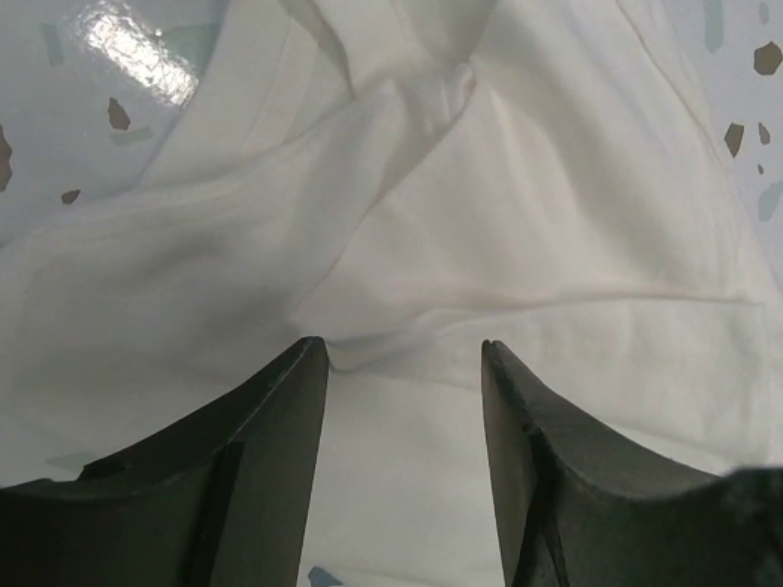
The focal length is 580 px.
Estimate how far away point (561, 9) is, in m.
0.170
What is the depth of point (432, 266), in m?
0.195
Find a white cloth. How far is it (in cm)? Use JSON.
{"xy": [443, 147], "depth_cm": 18.3}
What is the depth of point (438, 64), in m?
0.195
